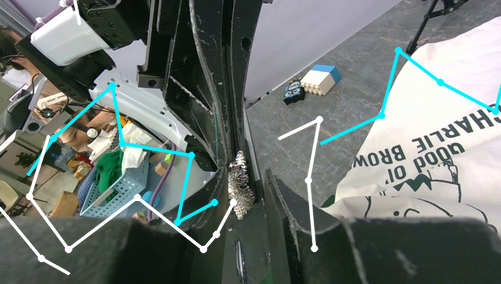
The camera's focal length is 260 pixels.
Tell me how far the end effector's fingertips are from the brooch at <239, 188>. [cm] 1.0 centimetres
